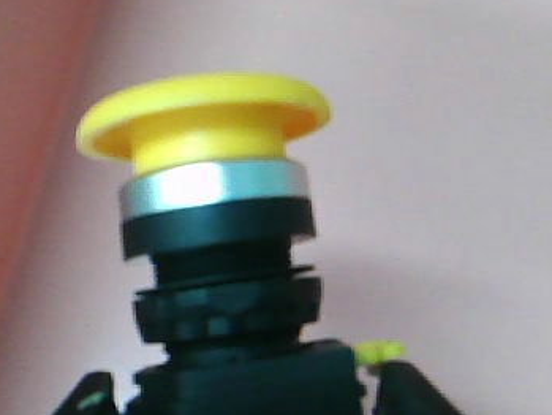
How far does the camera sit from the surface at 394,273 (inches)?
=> The surface at 394,273 sits about 8.5 inches away.
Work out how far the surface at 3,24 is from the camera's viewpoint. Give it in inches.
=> 7.4 inches, roughly.
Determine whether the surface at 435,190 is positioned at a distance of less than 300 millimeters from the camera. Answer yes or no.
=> yes
